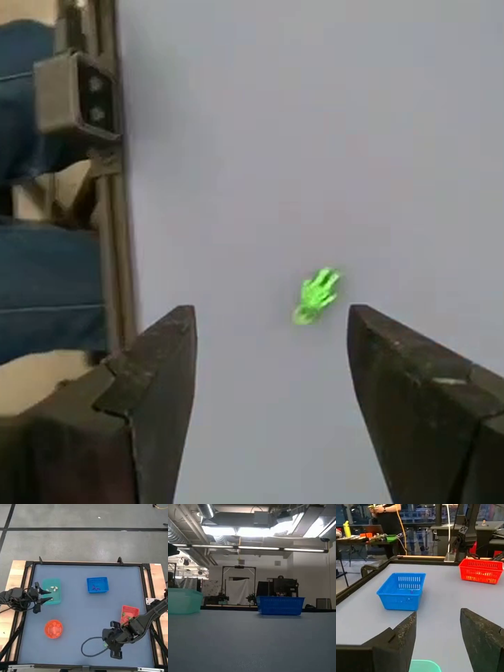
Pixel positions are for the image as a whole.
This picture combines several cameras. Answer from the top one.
How long is the small green trinket at (318,296), in inches? approx. 1.3 inches
What distance is the small green trinket at (318,296) from the camera at, in inches? approx. 10.3 inches
What gripper opening do I need for the small green trinket at (318,296), in inches? approx. 0.8 inches
